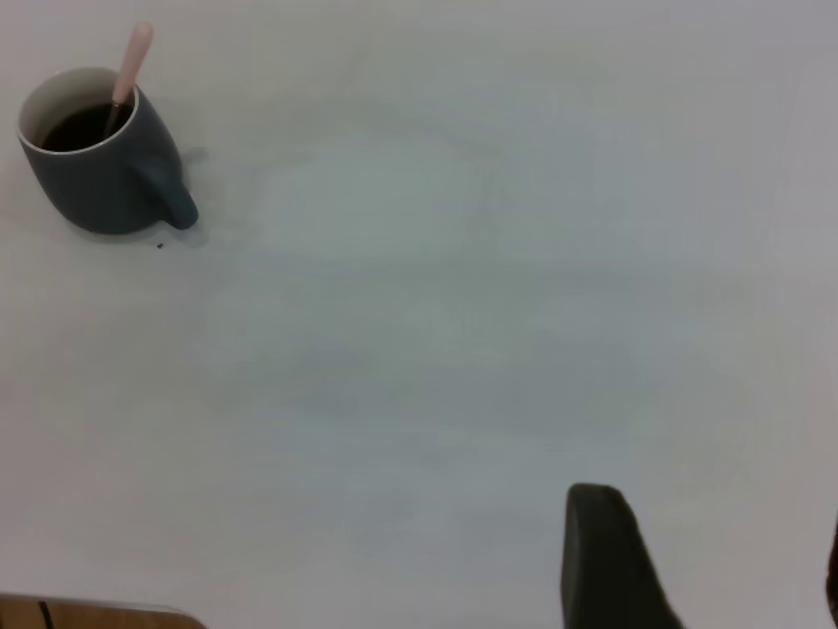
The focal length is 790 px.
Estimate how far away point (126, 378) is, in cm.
53.2
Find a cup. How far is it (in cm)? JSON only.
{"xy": [98, 171], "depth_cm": 54.2}
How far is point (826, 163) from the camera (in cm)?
60.3
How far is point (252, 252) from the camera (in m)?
0.577
